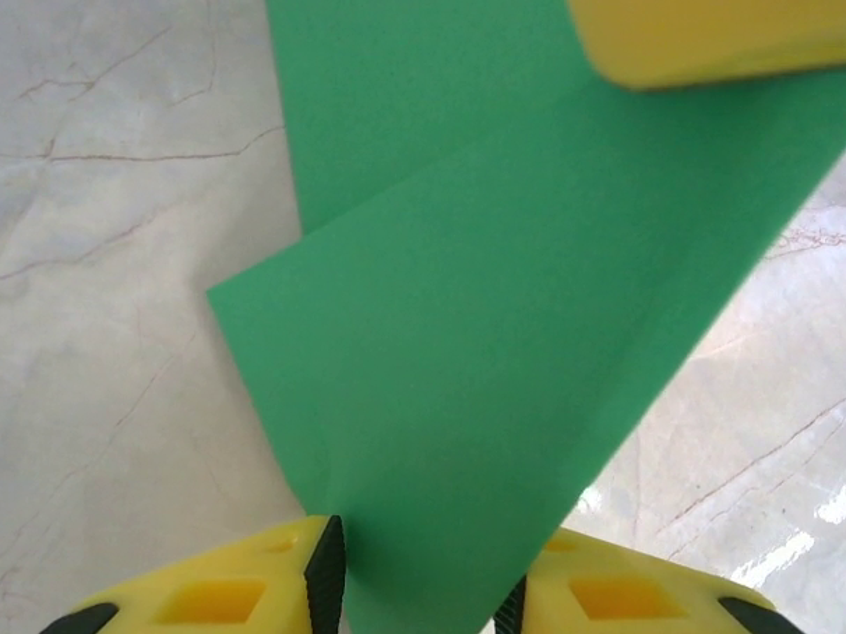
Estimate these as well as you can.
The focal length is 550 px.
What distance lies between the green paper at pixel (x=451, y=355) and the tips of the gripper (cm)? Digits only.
3.5
